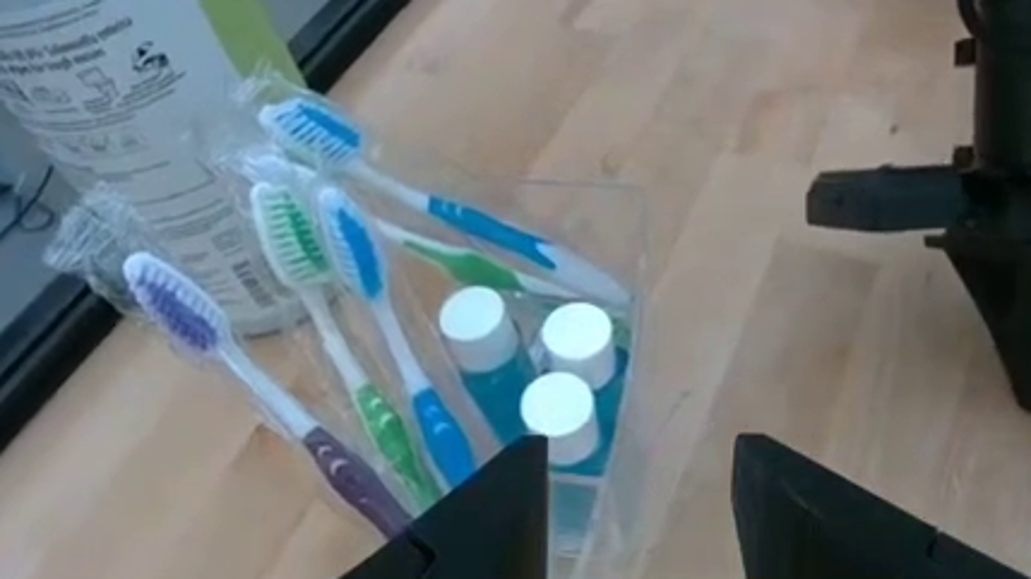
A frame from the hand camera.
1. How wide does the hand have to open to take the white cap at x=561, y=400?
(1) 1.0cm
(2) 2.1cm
(2) 2.1cm
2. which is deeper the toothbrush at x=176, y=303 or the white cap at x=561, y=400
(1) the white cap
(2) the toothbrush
(1) the white cap
